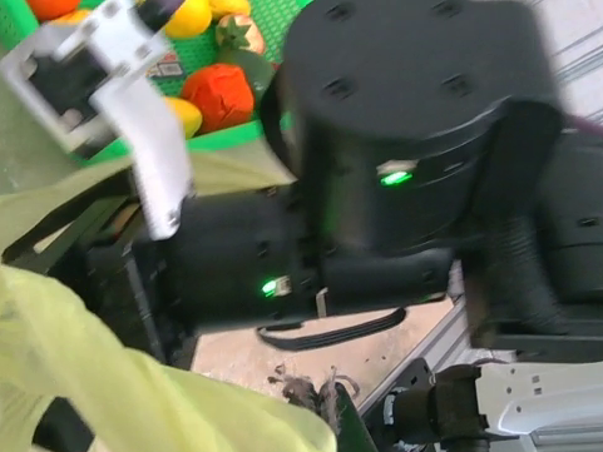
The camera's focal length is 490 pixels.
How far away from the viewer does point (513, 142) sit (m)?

0.121 meters

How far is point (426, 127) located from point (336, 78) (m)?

0.025 meters

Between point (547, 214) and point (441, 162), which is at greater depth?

point (547, 214)

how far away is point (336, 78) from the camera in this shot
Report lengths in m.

0.117 meters

